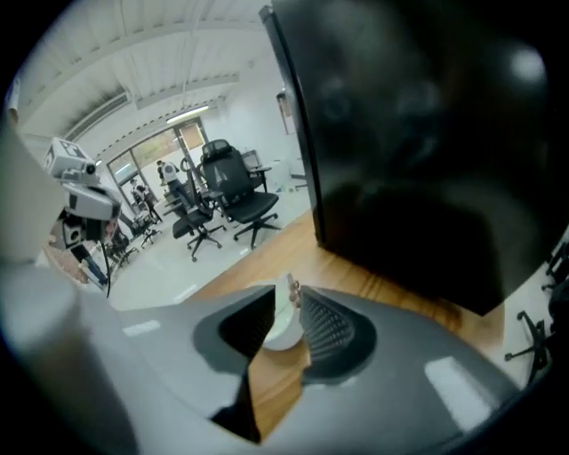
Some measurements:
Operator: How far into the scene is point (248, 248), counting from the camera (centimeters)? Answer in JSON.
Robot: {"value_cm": 152.6}
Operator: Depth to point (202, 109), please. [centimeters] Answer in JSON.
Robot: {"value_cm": 279.6}
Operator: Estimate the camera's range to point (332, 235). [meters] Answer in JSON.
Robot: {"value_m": 0.276}
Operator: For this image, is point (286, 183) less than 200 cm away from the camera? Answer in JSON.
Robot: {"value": false}
